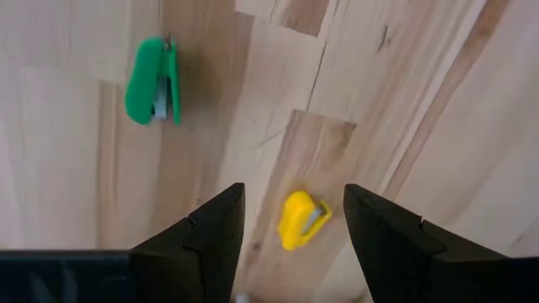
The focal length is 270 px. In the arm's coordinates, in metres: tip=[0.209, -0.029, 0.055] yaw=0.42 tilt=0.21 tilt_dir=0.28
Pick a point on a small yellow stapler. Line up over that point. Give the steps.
Small yellow stapler: at (301, 220)
Going straight down, the gripper lands at: (268, 149)
Gap right in the image ≈ 0.020 m
Gap up in the image ≈ -0.047 m
Image right, in the arm's axes = (cos(yaw), sin(yaw)) = (cos(0.42), sin(0.42)) = (0.913, 0.408)
Image up, in the arm's axes = (-sin(yaw), cos(yaw)) = (-0.408, 0.913)
Move = gap right · image right + gap up · image up = 0.020 · (0.913, 0.408) + (-0.047) · (-0.408, 0.913) = (0.037, -0.035) m
New position = tip + move = (0.209, -0.029) + (0.037, -0.035) = (0.246, -0.064) m
Distance to move = √(0.037² + (-0.035)²) = 0.051 m
Lined up before moving (within 0.02 m)? 0.051 ≥ 0.02, so no
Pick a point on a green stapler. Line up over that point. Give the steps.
Green stapler: at (153, 82)
Going straight down, the gripper lands at: (268, 149)
Gap right in the image ≈ -0.055 m
Gap up in the image ≈ 0.043 m
Image right, in the arm's axes = (cos(yaw), sin(yaw)) = (cos(0.42), sin(0.42)) = (0.913, 0.408)
Image up, in the arm's axes = (-sin(yaw), cos(yaw)) = (-0.408, 0.913)
Move = gap right · image right + gap up · image up = -0.055 · (0.913, 0.408) + 0.043 · (-0.408, 0.913) = (-0.068, 0.017) m
New position = tip + move = (0.209, -0.029) + (-0.068, 0.017) = (0.141, -0.012) m
Distance to move = √((-0.068)² + 0.017²) = 0.070 m
Lined up before moving (within 0.02 m)? 0.070 ≥ 0.02, so no
